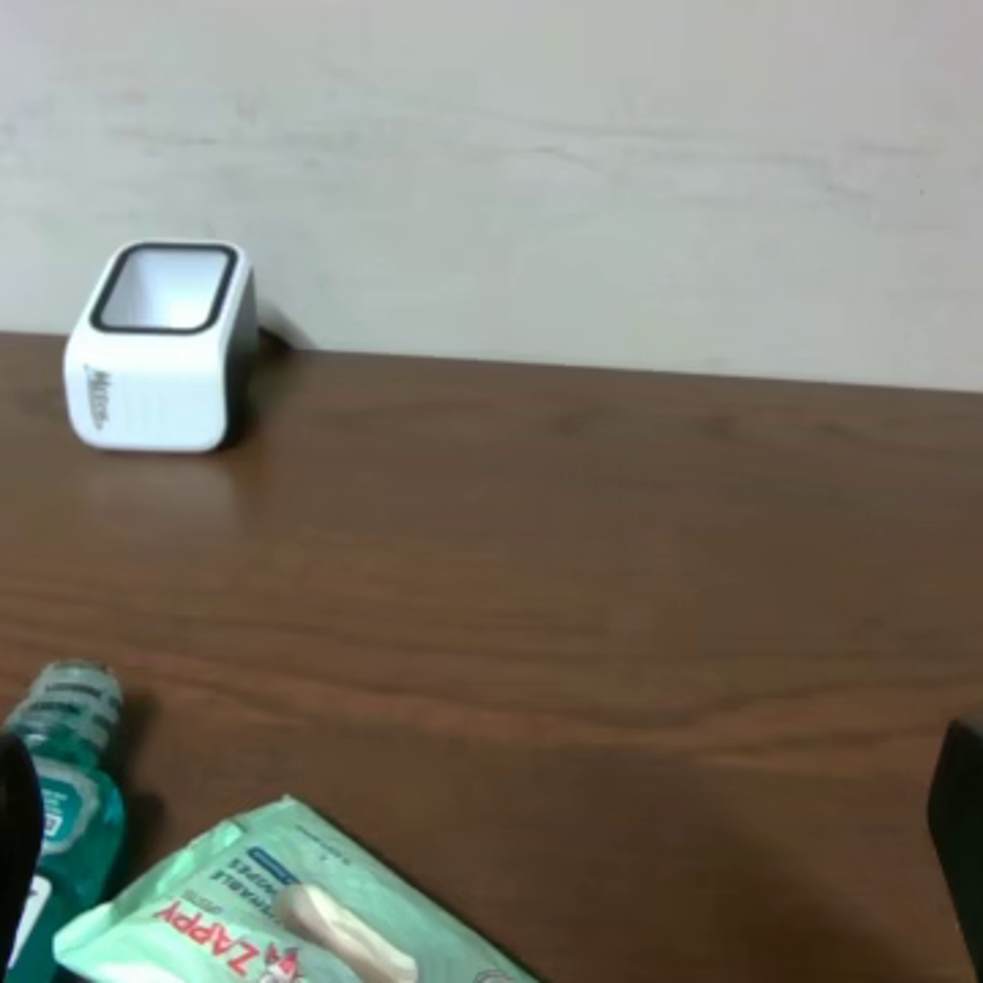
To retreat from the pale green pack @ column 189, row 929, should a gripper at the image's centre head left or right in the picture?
Right
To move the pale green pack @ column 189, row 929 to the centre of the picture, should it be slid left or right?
Right
